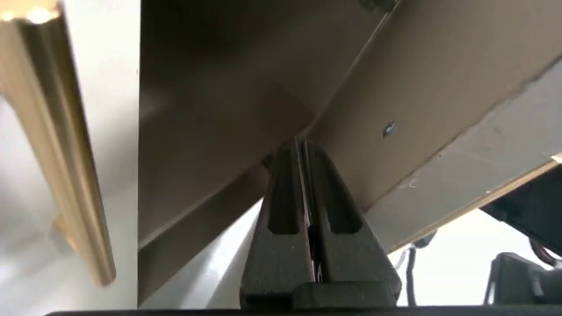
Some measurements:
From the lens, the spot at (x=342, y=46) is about 0.415 m away.
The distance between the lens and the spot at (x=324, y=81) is 0.465 m.
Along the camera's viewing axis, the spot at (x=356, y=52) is 0.403 m out.
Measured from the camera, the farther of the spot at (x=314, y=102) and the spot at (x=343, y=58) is the spot at (x=314, y=102).
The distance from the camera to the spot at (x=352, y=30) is 0.397 m.
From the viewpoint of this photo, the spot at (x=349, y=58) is 0.413 m away.
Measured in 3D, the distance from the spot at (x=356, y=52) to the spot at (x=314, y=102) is 0.119 m.
